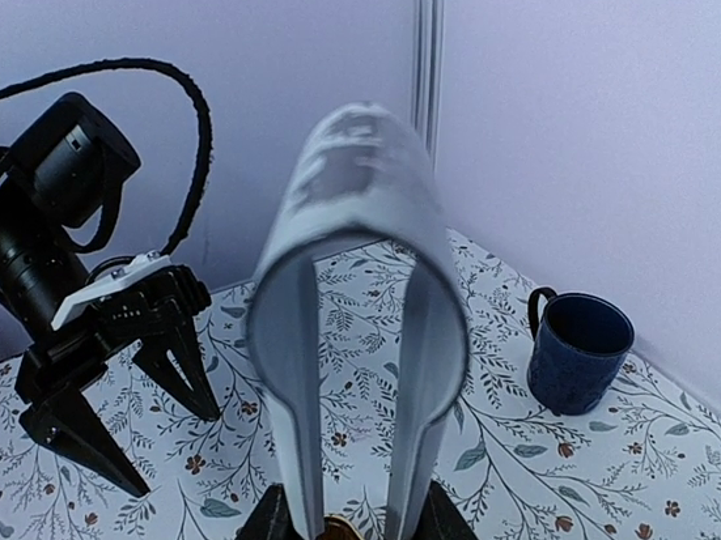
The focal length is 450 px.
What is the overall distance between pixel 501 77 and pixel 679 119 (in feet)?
0.803

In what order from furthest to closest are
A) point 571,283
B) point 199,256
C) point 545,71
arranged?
point 199,256, point 571,283, point 545,71

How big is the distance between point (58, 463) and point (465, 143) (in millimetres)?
639

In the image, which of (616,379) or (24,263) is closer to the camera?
(24,263)

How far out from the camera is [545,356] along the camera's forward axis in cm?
37.0

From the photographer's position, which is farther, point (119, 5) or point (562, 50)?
point (562, 50)

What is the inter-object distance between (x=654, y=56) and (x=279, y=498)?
48.4 cm

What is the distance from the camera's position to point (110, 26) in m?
0.382

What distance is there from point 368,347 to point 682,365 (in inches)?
14.26

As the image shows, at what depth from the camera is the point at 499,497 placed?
313 millimetres

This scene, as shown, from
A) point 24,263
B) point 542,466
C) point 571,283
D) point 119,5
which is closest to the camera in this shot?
point 24,263

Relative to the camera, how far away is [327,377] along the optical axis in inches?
16.79

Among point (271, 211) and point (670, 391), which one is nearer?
point (670, 391)

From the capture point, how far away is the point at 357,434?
1.213ft

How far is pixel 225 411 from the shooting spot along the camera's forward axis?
387mm

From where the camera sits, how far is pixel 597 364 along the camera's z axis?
1.084ft

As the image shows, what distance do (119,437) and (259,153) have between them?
38.3cm

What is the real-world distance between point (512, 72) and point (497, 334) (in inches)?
12.81

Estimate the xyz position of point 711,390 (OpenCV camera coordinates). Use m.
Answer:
(0.390, 0.132, 0.377)

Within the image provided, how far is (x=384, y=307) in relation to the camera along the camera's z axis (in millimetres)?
519

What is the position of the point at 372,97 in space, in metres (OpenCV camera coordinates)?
(0.018, -0.250, 0.614)

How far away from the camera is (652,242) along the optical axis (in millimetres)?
413

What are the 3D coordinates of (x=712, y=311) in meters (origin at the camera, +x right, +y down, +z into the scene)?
(0.368, 0.043, 0.365)
